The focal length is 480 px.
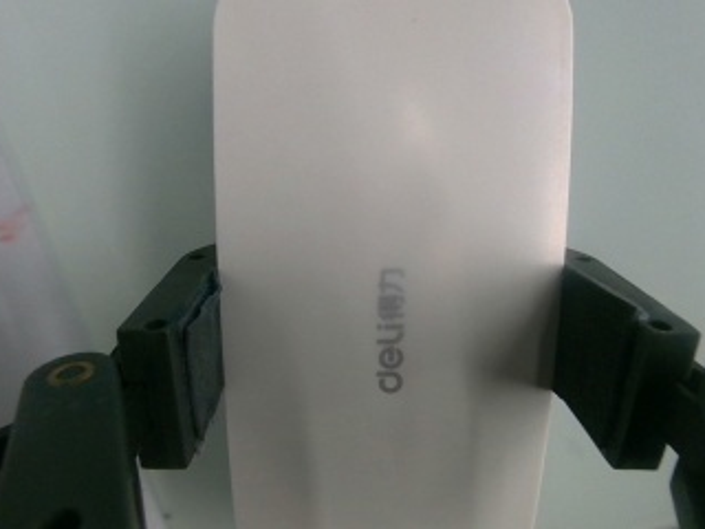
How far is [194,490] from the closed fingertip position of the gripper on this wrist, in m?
0.07

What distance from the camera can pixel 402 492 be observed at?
96 mm

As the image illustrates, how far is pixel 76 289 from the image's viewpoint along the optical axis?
11.1 cm

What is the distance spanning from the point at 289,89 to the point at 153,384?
0.177 ft

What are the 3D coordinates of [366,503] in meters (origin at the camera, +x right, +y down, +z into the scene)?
(0.003, 0.048, 0.096)

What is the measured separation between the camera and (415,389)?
0.299 feet

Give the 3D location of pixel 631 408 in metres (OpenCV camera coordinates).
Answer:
(0.043, 0.022, 0.075)

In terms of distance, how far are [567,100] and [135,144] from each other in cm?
8.9

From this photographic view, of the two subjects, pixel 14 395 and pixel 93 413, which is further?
pixel 14 395

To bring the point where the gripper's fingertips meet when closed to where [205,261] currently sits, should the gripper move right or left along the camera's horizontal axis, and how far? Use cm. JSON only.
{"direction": "left", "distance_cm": 3.5}

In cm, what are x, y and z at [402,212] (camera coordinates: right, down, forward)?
(0.9, -0.9, 8.6)

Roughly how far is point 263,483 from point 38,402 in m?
0.05

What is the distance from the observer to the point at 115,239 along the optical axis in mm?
109

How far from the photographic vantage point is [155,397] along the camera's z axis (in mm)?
71

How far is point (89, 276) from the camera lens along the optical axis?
0.11 m

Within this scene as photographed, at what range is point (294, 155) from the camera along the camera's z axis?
85 millimetres

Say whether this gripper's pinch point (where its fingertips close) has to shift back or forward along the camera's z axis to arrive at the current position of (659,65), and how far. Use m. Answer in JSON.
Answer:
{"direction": "forward", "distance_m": 0.052}

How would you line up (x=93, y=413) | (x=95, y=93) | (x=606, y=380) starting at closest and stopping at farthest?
(x=93, y=413), (x=606, y=380), (x=95, y=93)

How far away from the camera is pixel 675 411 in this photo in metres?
0.07

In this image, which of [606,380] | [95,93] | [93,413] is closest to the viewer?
[93,413]

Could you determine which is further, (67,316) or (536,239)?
(67,316)

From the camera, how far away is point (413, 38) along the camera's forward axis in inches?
3.33

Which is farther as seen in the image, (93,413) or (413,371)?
(413,371)

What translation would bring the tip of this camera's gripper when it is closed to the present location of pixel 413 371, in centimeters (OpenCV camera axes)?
(0.4, 1.2, -2.2)

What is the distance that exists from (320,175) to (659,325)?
60 millimetres

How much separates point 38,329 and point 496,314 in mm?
98
